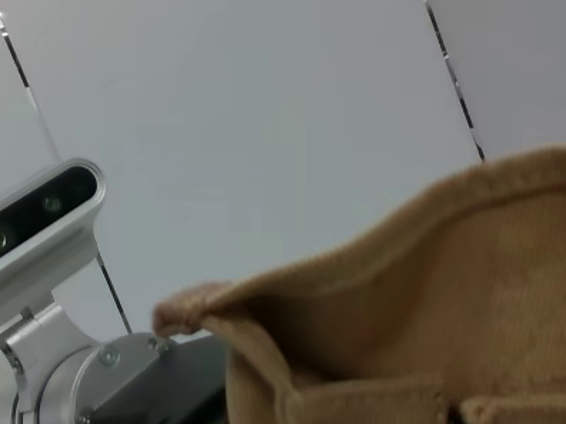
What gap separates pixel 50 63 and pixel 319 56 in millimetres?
266

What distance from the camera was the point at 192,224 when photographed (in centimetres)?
84.2

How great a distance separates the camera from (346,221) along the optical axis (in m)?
0.896

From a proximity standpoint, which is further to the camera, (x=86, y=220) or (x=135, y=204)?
(x=135, y=204)

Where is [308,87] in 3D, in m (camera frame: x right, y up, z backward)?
(0.025, 0.125, -0.874)

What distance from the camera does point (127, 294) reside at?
0.824 meters

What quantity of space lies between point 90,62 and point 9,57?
7.4 cm

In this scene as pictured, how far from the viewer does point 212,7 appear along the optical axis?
0.837 meters

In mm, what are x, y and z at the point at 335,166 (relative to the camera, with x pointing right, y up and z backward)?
(53, 47, -888)

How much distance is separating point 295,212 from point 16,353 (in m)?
0.575

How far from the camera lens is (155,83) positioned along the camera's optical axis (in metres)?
0.823

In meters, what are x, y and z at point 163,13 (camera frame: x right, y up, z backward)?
(-0.114, 0.190, -0.822)

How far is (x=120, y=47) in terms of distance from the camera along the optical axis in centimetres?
81.0

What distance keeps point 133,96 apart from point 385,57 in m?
0.264

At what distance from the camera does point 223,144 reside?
2.783ft

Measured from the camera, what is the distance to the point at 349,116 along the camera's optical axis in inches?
35.03

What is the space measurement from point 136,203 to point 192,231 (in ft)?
0.204

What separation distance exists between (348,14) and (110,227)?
1.054 feet

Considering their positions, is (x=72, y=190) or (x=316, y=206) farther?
(x=316, y=206)

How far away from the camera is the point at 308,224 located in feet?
2.895

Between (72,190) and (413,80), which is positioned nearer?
(72,190)
